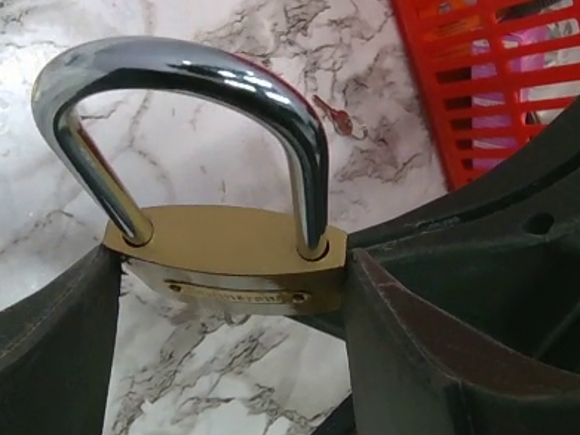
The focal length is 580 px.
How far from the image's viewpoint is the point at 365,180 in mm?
351

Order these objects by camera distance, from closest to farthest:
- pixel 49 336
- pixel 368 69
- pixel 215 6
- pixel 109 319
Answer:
pixel 49 336
pixel 109 319
pixel 215 6
pixel 368 69

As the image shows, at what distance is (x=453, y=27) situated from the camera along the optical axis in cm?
35.6

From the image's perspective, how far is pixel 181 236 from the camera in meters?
0.14

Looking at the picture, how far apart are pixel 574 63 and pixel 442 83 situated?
83mm

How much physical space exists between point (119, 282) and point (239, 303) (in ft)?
0.10

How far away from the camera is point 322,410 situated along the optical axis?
31.6 cm

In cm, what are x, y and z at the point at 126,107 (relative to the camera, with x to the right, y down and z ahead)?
(-6.8, -4.6, 23.6)

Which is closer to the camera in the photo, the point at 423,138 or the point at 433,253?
the point at 433,253

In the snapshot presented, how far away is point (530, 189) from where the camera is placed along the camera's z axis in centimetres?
18.2

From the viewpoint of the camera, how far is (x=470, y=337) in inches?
3.60

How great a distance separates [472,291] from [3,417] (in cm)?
14.0

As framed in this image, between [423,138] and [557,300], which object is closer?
[557,300]

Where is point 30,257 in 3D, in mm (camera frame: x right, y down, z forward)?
(-94, 15, 206)

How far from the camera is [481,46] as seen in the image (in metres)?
0.34

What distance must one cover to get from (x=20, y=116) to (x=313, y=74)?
0.546 feet

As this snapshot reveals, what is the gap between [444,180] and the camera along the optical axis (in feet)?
1.36

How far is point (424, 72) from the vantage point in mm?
377

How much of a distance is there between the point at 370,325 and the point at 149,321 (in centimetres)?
15.4

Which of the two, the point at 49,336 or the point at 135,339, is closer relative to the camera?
the point at 49,336

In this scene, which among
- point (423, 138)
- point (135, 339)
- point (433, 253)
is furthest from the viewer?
point (423, 138)

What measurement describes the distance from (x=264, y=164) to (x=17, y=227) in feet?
0.42

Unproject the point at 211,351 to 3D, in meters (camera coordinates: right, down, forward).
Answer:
(-0.036, 0.060, 0.264)
